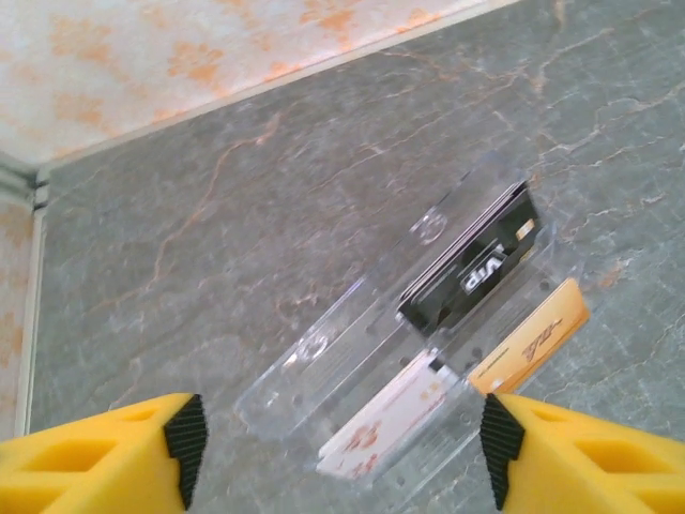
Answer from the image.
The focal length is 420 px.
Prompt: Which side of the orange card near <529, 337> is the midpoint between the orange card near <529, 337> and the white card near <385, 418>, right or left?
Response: Left

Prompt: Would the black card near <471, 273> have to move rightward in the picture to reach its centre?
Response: No

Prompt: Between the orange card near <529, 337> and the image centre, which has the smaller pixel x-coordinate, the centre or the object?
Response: The centre

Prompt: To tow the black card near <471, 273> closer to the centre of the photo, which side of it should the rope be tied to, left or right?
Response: Left

